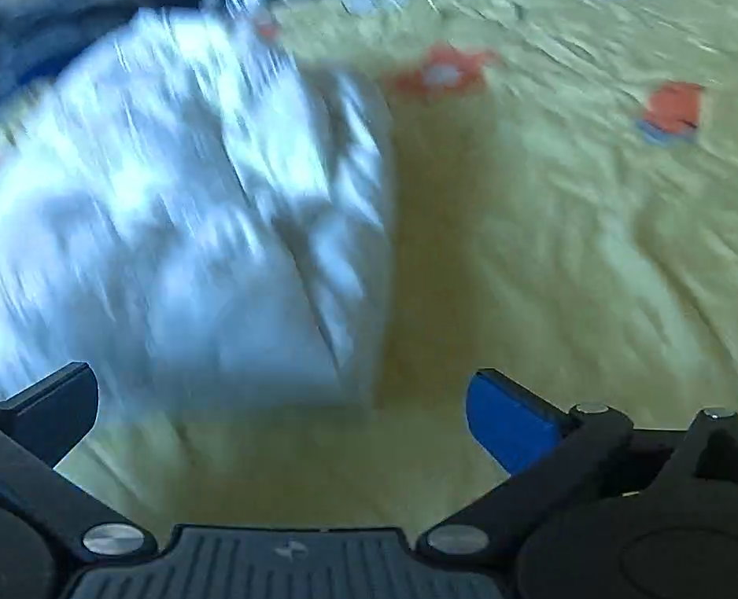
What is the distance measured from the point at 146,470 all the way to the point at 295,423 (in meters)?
0.073

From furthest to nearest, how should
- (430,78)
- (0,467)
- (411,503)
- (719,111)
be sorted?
1. (430,78)
2. (719,111)
3. (411,503)
4. (0,467)

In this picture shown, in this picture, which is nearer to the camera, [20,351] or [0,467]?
[0,467]

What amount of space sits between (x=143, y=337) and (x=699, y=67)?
1.469 feet

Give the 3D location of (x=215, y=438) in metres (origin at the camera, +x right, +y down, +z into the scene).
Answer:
(-0.068, 0.064, 0.257)

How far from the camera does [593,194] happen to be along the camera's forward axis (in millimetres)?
319

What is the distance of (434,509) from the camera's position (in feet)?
0.696

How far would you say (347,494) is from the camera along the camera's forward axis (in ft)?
0.736

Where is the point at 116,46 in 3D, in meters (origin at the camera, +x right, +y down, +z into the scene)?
(-0.192, -0.194, 0.393)

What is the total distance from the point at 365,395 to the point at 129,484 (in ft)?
0.382

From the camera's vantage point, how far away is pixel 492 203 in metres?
0.337

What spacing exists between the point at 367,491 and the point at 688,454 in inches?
6.43

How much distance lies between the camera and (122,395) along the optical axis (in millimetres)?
229

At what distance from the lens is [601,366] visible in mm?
238

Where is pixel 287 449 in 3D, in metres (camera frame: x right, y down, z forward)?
(-0.034, 0.065, 0.247)

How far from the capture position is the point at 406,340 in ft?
0.909

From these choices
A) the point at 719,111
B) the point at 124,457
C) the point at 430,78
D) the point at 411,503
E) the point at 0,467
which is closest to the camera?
the point at 0,467

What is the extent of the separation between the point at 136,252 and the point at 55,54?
69.6 centimetres

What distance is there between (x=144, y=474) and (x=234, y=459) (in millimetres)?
45

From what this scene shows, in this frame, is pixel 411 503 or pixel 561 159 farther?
pixel 561 159

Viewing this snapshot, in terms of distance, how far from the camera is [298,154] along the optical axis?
30.2cm

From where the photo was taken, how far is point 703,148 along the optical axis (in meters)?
0.321

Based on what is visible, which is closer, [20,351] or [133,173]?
[20,351]
